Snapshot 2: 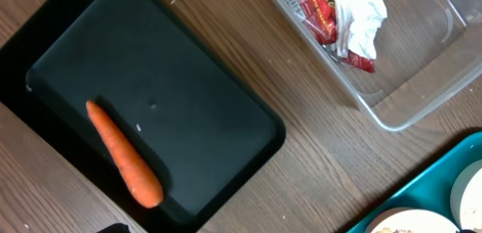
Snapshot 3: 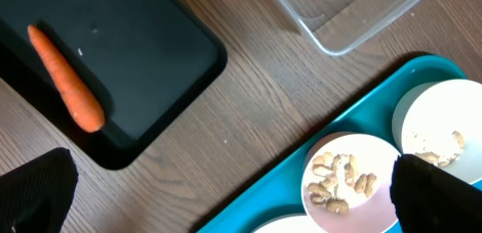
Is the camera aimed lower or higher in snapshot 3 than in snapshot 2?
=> lower
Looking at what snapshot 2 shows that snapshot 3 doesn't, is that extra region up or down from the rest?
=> up
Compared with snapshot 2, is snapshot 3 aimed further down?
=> yes
